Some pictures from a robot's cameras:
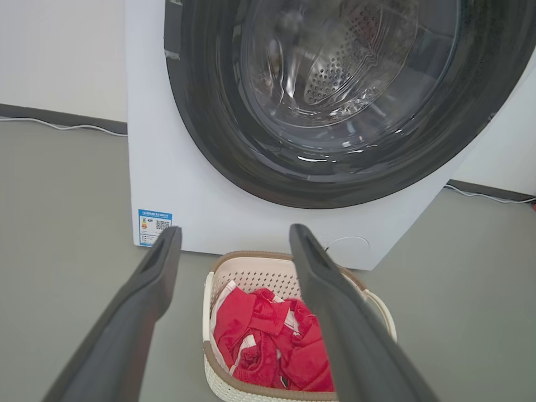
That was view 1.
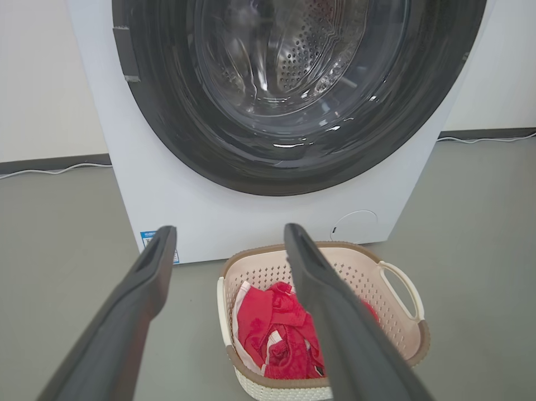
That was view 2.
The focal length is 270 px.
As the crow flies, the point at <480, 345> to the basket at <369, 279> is 249 mm.
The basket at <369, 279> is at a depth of 515 mm.
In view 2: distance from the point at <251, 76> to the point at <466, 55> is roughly 317 mm
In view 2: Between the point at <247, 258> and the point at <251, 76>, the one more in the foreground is the point at <251, 76>.
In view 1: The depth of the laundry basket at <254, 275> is 526 mm.
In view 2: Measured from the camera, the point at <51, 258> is 540 mm away.
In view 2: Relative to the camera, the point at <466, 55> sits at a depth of 428 mm.
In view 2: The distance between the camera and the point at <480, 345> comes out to 523 mm.
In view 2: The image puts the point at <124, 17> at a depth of 306 mm.
